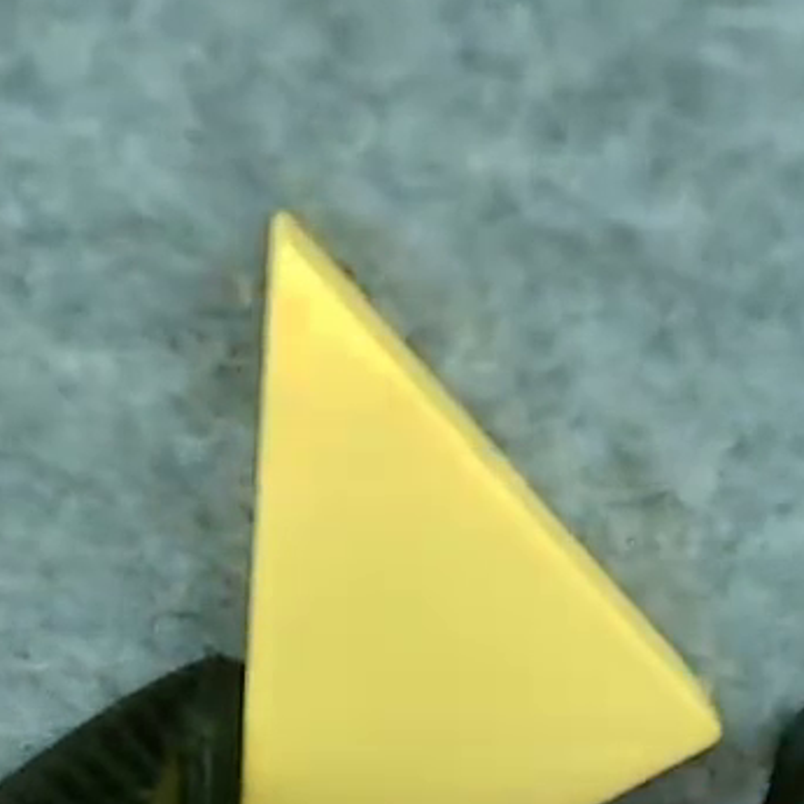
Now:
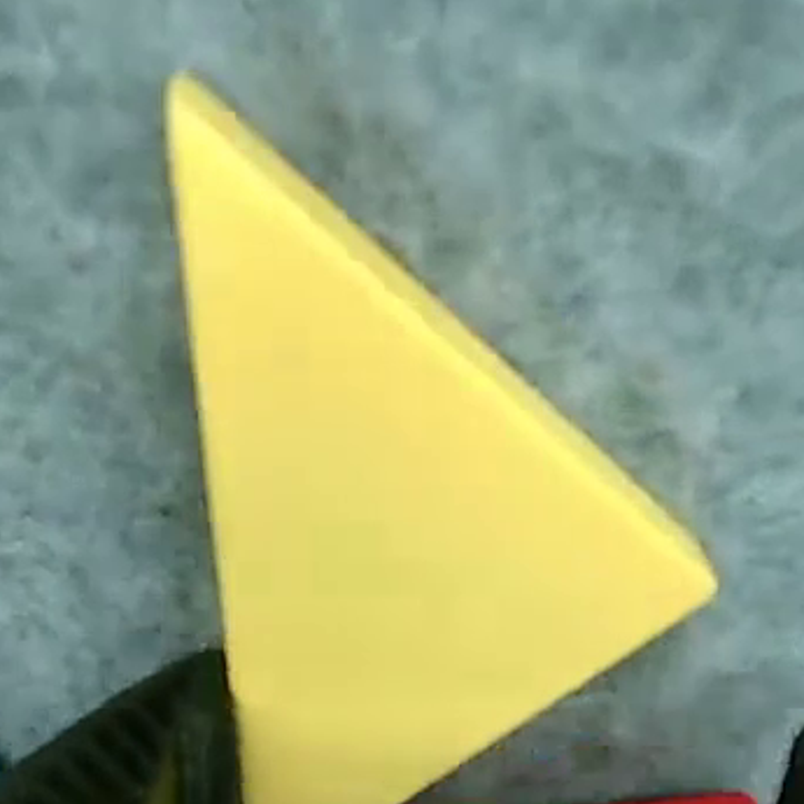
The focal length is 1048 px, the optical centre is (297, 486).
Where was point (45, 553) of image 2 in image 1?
[73, 666]
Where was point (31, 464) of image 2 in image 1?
[51, 585]
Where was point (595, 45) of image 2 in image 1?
[533, 134]
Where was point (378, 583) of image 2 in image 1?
[392, 667]
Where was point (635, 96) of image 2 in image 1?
[580, 176]
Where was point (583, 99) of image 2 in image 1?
[530, 184]
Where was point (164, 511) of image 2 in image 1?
[183, 615]
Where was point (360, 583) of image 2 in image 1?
[374, 669]
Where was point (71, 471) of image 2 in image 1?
[87, 585]
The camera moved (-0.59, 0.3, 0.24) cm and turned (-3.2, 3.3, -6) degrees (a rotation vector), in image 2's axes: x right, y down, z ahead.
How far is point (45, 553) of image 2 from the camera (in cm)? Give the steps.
Match in image 1: (73, 666)
Lens distortion: small
Corrected for the turn = (73, 666) rotated by (3.2, -3.3, 6) degrees = (-4, 581)
Parallax in x = -4 - 45 = -49 px
Pixels from centre = -4 - 297 = -301 px
Depth = (focal length × move right - pixels from centre × move ahead) / parallax = (1048 × (-0.59) - (-301) × 0.24) / (-49) = (-618.32 - (-72.24)) / (-49) = -546.08 / (-49) = 11.1 cm
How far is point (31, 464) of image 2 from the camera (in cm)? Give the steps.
Match in image 1: (51, 585)
Lens distortion: small
Corrected for the turn = (51, 585) rotated by (3.2, -3.3, 6) degrees = (-19, 498)
Parallax in x = -19 - 31 = -50 px
Pixels from centre = -19 - 297 = -316 px
Depth = (focal length × move right - pixels from centre × move ahead) / parallax = (1048 × (-0.59) - (-316) × 0.24) / (-50) = (-618.32 - (-75.84)) / (-50) = -542.48 / (-50) = 10.8 cm
